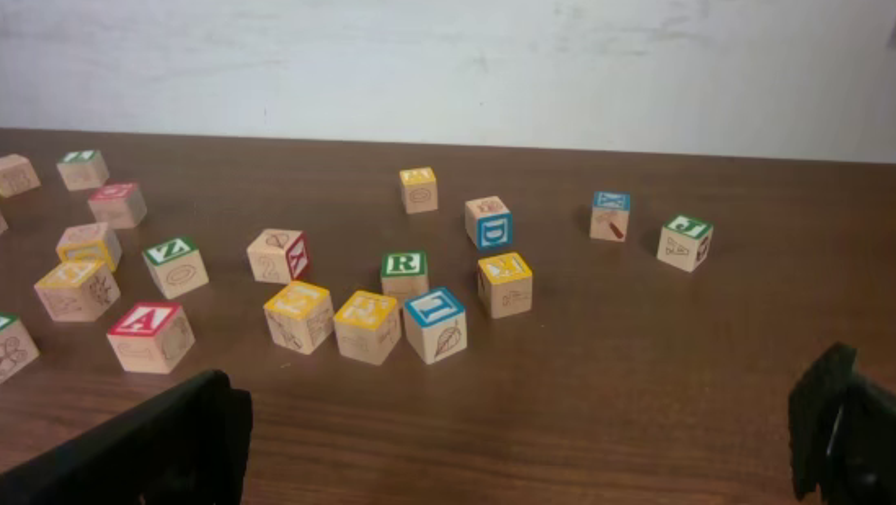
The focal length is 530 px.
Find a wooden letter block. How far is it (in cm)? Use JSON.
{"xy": [366, 317], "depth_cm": 32.7}
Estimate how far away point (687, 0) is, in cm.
55.3
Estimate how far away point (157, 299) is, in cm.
38.9
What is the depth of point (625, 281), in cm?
41.5
